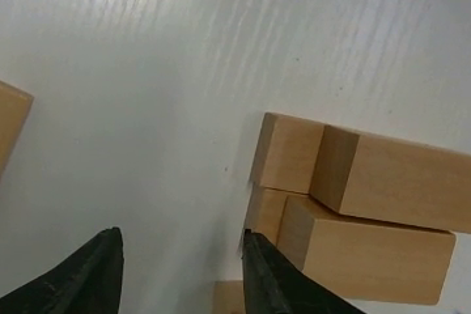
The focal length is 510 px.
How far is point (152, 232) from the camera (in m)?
0.18
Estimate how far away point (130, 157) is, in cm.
17.4
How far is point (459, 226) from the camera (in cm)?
16.2
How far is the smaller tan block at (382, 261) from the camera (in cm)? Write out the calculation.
True size ≈ 5.5 cm
Opposite edges: (278, 236), (445, 276)
Size in the image = √((445 - 278)² + (276 - 236)²) = 172 px
Distance = focal length · true size / size in the image = 510 · 5.5 / 172 = 16.3 cm
